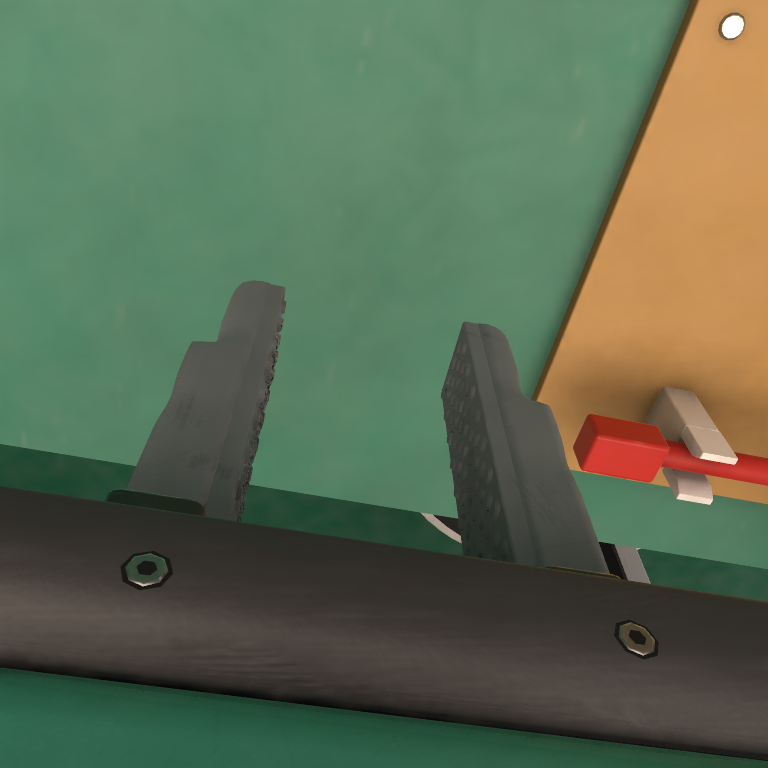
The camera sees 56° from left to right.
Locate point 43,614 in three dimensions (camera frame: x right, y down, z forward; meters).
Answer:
(-0.030, 0.020, 0.063)

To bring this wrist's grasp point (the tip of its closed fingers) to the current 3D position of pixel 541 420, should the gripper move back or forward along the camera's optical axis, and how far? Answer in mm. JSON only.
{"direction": "back", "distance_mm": 33}

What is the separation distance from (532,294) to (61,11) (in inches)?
8.46

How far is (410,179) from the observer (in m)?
0.295

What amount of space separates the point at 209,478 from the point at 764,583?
185.0 centimetres

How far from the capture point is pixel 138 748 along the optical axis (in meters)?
0.055

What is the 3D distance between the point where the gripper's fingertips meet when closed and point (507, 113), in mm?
160

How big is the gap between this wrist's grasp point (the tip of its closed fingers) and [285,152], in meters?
0.154

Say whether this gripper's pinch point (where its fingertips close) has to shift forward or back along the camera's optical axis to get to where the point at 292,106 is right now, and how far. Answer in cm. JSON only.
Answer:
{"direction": "forward", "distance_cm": 11.5}

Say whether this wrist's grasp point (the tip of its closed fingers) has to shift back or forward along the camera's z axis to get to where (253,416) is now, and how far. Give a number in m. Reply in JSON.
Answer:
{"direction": "back", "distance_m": 0.049}

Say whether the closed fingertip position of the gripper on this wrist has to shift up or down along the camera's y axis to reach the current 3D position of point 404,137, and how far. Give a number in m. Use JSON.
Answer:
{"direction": "up", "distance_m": 0.088}

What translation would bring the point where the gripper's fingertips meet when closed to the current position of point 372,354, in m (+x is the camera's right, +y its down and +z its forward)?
(-0.002, -0.004, 0.175)

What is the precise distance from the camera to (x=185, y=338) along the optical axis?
1.097ft

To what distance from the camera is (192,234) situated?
0.307 meters

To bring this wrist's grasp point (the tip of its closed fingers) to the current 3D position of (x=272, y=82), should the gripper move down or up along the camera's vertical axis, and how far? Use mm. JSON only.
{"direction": "up", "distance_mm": 105}

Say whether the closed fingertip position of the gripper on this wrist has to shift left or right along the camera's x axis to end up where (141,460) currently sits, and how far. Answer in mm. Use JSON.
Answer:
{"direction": "left", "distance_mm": 30}

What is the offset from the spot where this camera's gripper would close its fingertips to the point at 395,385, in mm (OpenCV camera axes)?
(9, 10, 185)

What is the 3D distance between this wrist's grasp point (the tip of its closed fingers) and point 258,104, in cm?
15.7

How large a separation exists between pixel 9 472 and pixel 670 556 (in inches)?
55.82

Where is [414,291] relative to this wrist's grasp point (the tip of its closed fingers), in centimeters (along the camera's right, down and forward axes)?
(1.7, -3.1, 15.8)
